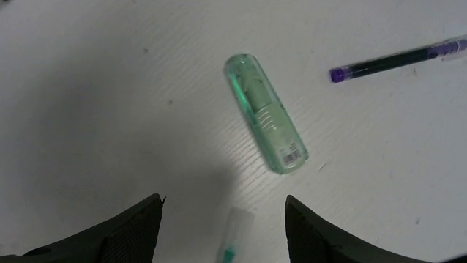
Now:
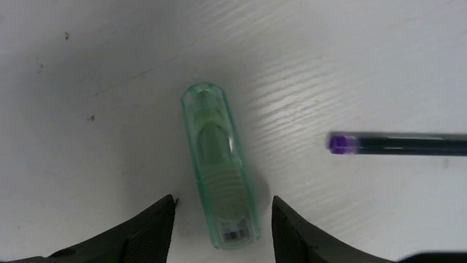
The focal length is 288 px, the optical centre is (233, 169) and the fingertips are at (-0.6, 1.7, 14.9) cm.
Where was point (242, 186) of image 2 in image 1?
[285, 119]
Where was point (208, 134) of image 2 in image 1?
[253, 87]
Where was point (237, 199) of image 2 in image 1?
[284, 129]
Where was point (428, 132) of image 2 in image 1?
[392, 53]
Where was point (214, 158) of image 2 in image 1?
[260, 103]
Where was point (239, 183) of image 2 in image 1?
[282, 117]
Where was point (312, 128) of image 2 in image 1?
[317, 70]
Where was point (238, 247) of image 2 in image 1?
[296, 166]
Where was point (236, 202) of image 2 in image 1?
[285, 131]
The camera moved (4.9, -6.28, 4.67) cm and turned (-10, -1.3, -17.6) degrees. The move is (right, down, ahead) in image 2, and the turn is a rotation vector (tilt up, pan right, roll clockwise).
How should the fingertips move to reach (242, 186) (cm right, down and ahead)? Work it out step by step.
Match in image 1: (285, 119)
Lens distortion: small
Corrected for the turn = (285, 119) rotated by (10, 1.3, 17.6) degrees = (315, 86)
Shift in y = 86 - 186 = -100 px
Pixels from centre = 86 - 169 = -83 px
Depth = (focal length × move down - pixels from centre × move ahead) / shift = (288 × (-6.28) - (-83) × 4.67) / (-100) = (-1808.64 - (-387.61)) / (-100) = -1421.03 / (-100) = 14.2 cm
Right of the camera = (x - centre x) × depth / focal length = (242 - 233) × 14.2 / 288 = 0.4 cm
Down from the camera = (y - centre y) × depth / focal length = (186 - 169) × 14.2 / 288 = 0.8 cm
Offset = (right, down, depth) - fingertips = (0.4, 0.8, 14.2) - (-0.6, 1.7, 14.9) = (1.0, -0.9, -0.7) cm
Would closing now pinch that exact spot? maybe
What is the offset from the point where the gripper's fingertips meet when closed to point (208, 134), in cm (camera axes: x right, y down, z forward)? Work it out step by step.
Match in image 1: (253, 87)
Lens distortion: small
Corrected for the turn = (253, 87) rotated by (10, 1.3, 17.6) degrees = (295, 42)
Shift in y = 42 - 134 = -92 px
Pixels from centre = 42 - 169 = -127 px
Depth = (focal length × move down - pixels from centre × move ahead) / shift = (288 × (-6.28) - (-127) × 4.67) / (-92) = (-1808.64 - (-593.09)) / (-92) = -1215.55 / (-92) = 13.2 cm
Right of the camera = (x - centre x) × depth / focal length = (208 - 233) × 13.2 / 288 = -1.1 cm
Down from the camera = (y - centre y) × depth / focal length = (134 - 169) × 13.2 / 288 = -1.6 cm
Offset = (right, down, depth) - fingertips = (-1.1, -1.6, 13.2) - (-0.6, 1.7, 14.9) = (-0.5, -3.3, -1.7) cm
Would closing now pinch that exact spot? no
